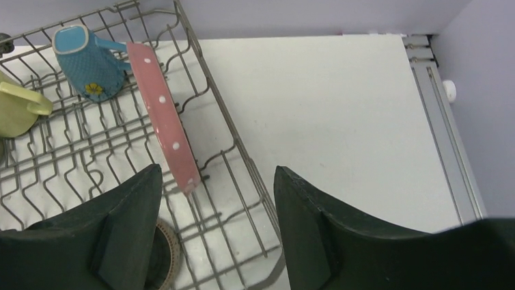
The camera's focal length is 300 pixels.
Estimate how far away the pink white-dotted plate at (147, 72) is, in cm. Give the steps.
Physical size: about 16.6 cm
Opposite edges: (137, 44), (191, 191)
Size in the image = sqrt((191 - 137)^2 + (191 - 44)^2) = 157 px
Distance = focal length * physical size / size in the image = 300 * 16.6 / 157 = 31.7 cm
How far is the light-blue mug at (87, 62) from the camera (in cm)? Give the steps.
Physical size: about 11.8 cm
Opposite edges: (52, 46), (124, 80)
Size in the image = sqrt((124 - 52)^2 + (80 - 46)^2) = 80 px
Distance = focal length * physical size / size in the image = 300 * 11.8 / 80 = 44.2 cm
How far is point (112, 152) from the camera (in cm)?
45.7
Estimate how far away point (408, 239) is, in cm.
4.3
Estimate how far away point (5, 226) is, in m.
0.421
